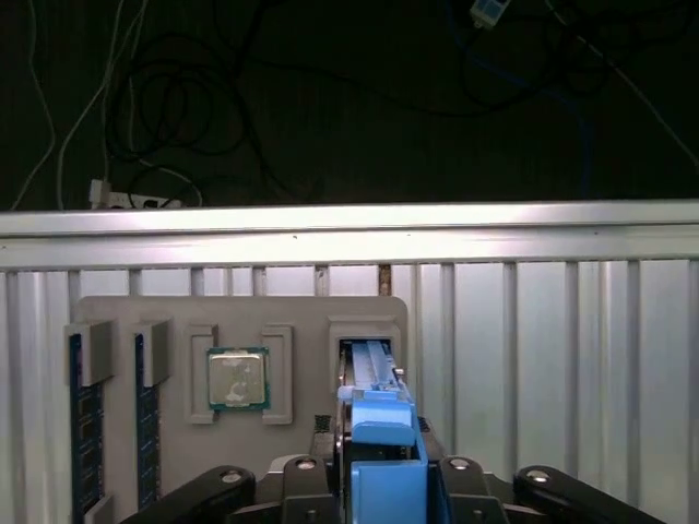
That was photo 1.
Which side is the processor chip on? Left.
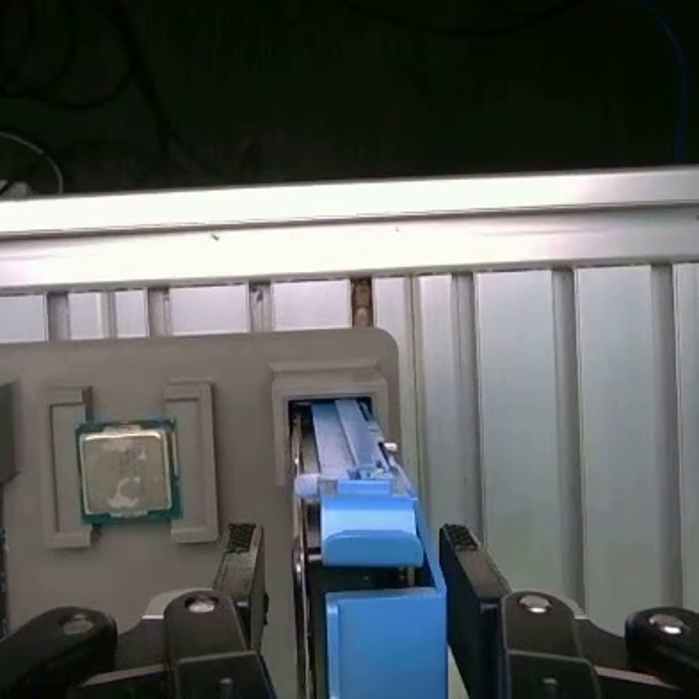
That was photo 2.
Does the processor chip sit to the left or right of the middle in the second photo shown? Left.
